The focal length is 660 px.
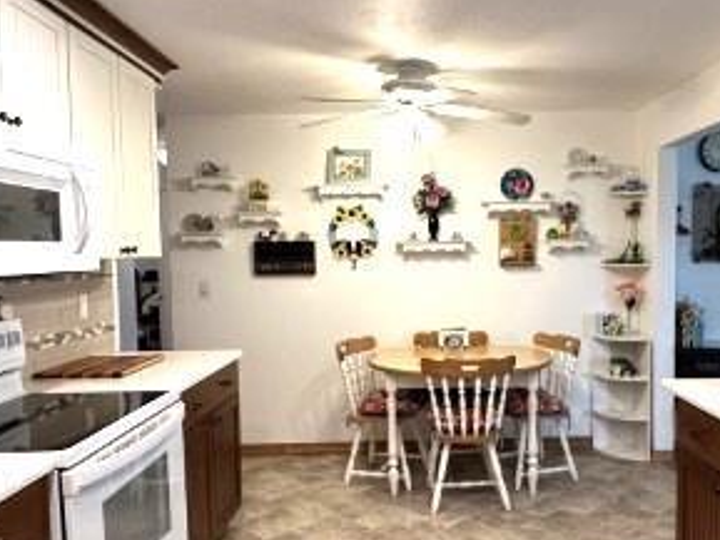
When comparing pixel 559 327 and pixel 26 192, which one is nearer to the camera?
pixel 26 192

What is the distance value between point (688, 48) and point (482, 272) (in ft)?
6.35

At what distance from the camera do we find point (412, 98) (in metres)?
3.27

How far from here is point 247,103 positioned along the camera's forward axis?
4.17m

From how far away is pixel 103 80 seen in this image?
2815 millimetres

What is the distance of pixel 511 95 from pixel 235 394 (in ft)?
7.65

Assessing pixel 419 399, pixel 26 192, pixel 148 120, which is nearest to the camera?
pixel 26 192

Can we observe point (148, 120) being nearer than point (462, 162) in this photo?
Yes

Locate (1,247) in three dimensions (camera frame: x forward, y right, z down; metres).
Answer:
(1.92, -0.97, -0.06)

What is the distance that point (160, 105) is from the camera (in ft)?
14.1

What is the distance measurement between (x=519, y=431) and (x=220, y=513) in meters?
2.02

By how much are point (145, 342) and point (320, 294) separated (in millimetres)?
1233

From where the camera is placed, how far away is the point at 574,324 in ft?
14.4

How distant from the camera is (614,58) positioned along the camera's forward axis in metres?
3.11

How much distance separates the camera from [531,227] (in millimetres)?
4379

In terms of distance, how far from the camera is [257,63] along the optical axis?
329 cm

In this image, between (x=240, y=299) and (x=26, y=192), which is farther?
(x=240, y=299)

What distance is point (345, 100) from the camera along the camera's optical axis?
367cm

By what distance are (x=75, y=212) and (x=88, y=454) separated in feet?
3.09

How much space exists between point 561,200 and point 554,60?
1.37 m

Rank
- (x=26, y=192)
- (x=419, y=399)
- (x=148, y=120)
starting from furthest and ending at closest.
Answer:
(x=419, y=399) > (x=148, y=120) > (x=26, y=192)

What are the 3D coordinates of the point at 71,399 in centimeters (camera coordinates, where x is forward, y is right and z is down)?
(234, -96, 45)

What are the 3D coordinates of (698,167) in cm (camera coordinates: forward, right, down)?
(450, 242, -72)
